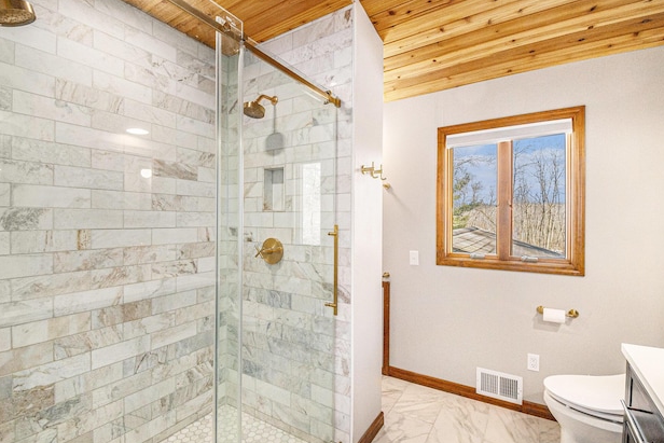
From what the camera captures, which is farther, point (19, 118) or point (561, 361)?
point (561, 361)

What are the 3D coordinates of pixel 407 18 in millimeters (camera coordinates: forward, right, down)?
(1849, 426, -1136)

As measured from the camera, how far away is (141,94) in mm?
1752

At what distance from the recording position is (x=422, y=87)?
264cm

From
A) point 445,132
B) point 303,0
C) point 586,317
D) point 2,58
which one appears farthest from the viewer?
point 445,132

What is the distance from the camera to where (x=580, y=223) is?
218cm

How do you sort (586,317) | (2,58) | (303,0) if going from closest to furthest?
(2,58) < (303,0) < (586,317)

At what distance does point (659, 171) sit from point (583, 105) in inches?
23.3

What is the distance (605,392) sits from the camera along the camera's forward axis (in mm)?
1667

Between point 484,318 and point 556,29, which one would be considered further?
point 484,318

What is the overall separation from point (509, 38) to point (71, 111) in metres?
2.38

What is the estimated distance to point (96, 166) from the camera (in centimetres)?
160

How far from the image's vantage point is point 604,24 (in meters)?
1.81

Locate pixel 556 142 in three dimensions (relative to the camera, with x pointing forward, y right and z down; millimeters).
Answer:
(2340, 1591, -557)

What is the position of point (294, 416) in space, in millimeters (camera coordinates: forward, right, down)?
(1675, -188, 983)

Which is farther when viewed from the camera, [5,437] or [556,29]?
[556,29]

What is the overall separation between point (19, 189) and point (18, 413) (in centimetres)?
94

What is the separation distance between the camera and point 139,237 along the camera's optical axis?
1.77 meters

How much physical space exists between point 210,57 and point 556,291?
2511mm

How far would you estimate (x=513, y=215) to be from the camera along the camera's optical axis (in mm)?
2476

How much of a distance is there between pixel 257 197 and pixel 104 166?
86 centimetres

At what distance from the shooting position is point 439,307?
263cm

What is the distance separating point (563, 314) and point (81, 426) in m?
2.79
